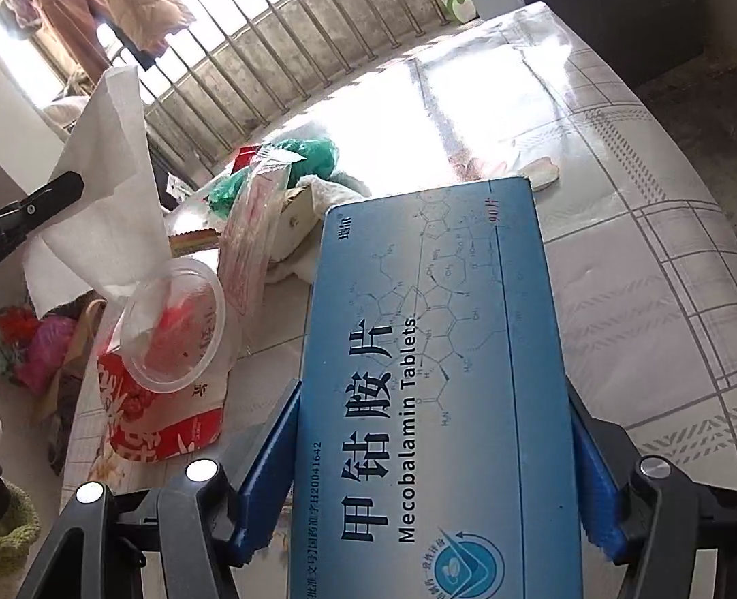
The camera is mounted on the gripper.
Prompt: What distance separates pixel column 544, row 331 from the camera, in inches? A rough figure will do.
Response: 4 inches.

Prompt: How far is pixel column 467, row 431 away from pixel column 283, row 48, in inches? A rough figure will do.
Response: 98 inches.

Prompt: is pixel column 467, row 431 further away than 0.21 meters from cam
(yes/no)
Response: No.

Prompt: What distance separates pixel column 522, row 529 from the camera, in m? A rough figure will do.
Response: 0.08 meters.

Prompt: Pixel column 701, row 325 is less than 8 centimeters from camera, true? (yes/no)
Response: No.

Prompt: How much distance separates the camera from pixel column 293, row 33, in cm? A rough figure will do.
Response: 198 centimeters.

